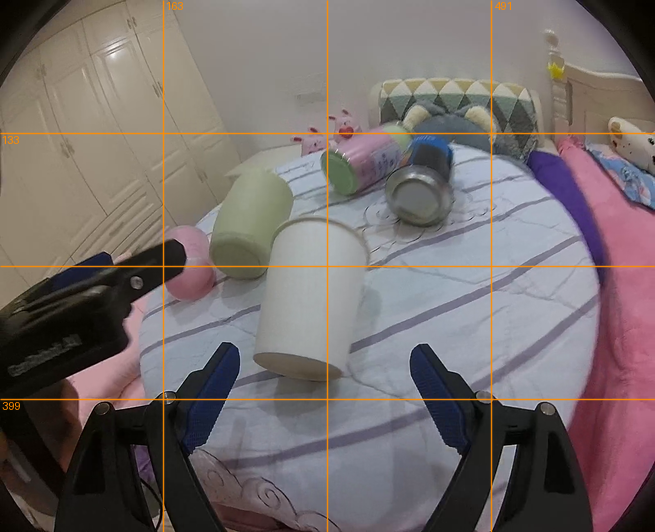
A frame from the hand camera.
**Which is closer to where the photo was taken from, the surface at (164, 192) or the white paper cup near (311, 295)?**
the white paper cup near (311, 295)

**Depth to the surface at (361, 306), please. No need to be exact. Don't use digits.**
one hundred eighty-three millimetres

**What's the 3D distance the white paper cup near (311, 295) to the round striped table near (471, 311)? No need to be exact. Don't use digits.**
one hundred eight millimetres

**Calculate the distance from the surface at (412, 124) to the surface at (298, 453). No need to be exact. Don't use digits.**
nine hundred ninety millimetres

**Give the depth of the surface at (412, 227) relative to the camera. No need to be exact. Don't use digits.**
two hundred twenty-six millimetres

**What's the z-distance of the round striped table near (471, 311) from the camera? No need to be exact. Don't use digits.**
one hundred forty-eight millimetres

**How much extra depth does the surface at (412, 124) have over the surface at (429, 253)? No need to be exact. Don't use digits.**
five hundred sixty-four millimetres

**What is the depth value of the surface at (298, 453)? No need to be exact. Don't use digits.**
one hundred nineteen millimetres

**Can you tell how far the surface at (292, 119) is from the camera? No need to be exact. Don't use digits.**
one thousand three hundred fifty-nine millimetres

